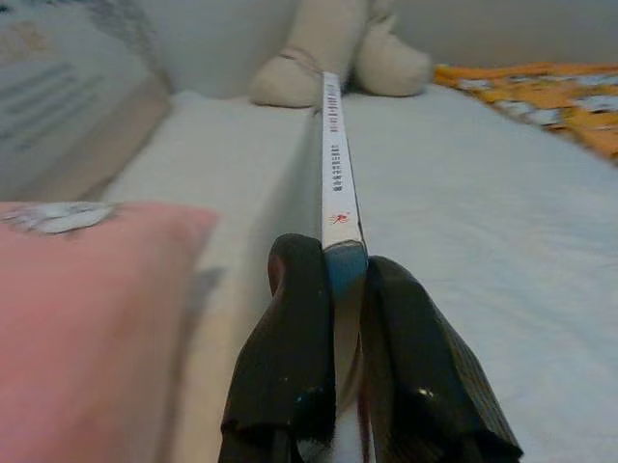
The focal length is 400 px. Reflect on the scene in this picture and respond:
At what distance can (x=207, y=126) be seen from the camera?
33.78 inches

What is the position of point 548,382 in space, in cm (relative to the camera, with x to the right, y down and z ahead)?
(17.8, 11.2, 29.4)

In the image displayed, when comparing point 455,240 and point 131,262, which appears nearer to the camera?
point 131,262

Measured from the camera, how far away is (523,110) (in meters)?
0.867

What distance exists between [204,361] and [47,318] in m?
0.150

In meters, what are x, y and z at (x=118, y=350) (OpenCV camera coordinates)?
(-0.096, 0.058, 0.194)

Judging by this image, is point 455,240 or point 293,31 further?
point 293,31

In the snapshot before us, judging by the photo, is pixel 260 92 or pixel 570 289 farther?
pixel 260 92

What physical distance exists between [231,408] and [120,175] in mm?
663

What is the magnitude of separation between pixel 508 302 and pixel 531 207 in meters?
0.211

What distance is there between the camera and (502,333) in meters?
0.337

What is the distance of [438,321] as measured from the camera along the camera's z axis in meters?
0.072

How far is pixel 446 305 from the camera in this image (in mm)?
369

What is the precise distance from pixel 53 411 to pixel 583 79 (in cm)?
134.8

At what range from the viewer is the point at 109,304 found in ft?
0.685

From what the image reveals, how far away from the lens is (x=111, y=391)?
0.179 metres

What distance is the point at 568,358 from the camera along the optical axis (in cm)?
31.2
